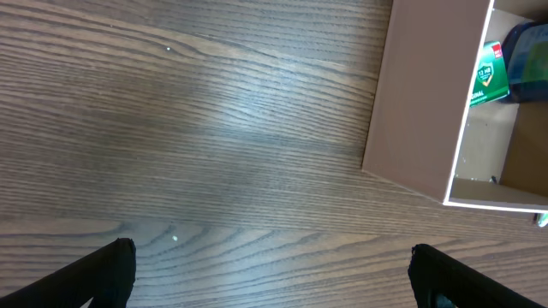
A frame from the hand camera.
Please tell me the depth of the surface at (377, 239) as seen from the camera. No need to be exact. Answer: around 12 in
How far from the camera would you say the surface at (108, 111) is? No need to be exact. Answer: around 9 in
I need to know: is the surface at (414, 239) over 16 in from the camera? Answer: no
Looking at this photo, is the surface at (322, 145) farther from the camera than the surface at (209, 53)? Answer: yes
